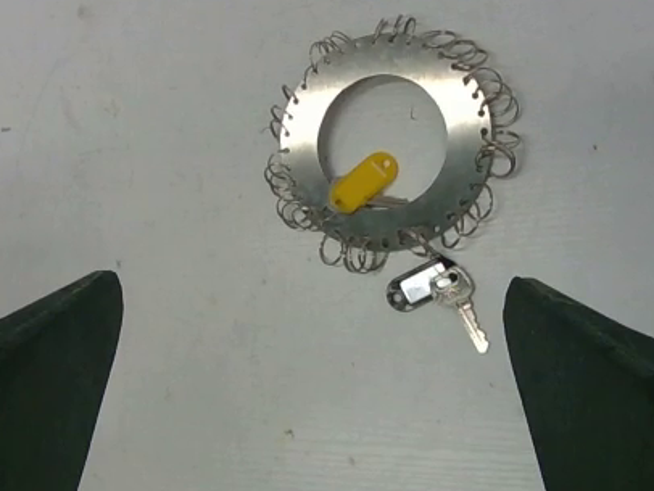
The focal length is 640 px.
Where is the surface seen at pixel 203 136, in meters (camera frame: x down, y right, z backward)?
(-0.082, -0.092, -0.472)

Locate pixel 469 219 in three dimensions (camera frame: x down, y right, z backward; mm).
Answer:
(-16, 87, -386)

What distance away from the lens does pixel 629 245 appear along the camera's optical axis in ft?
1.15

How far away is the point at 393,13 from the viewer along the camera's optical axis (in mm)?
415

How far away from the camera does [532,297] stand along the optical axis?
129 mm

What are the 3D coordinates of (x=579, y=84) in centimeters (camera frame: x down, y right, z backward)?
(-9.4, 14.7, -36.4)

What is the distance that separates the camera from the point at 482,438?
377 millimetres

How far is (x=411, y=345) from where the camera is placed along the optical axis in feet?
1.30

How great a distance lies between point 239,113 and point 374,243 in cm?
14.5

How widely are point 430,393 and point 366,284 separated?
0.256 ft

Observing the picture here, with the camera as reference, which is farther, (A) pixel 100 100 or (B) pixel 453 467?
(A) pixel 100 100

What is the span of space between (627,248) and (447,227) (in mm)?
101

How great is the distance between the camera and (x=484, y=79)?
386 millimetres

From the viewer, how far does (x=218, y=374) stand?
0.46m

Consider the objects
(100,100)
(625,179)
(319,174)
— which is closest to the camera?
(625,179)

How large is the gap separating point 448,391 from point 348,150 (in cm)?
16.6

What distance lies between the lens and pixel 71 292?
0.12 m

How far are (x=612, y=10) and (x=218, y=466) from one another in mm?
389

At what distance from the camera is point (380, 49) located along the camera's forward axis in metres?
0.40

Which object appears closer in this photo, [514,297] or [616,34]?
[514,297]

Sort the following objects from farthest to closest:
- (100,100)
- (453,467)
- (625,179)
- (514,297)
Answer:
(100,100)
(453,467)
(625,179)
(514,297)

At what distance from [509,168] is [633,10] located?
113 millimetres

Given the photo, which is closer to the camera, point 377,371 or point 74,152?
point 377,371
